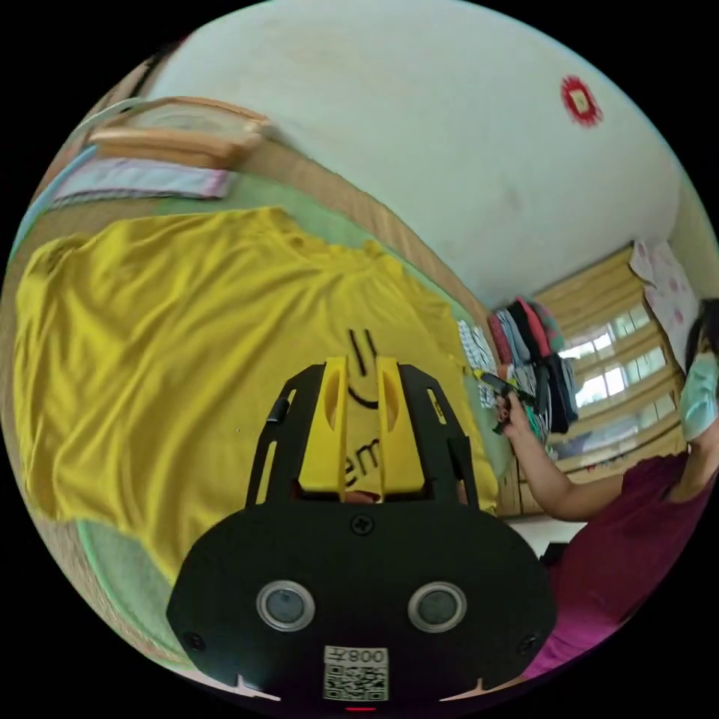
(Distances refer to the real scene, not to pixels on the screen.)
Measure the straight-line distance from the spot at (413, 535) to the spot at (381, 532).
0.9 cm.
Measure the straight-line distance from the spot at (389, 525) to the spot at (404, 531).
0.5 cm.
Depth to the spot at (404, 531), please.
4.5 cm.
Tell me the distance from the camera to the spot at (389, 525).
4.7 cm.
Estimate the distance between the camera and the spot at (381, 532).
4.5 cm.
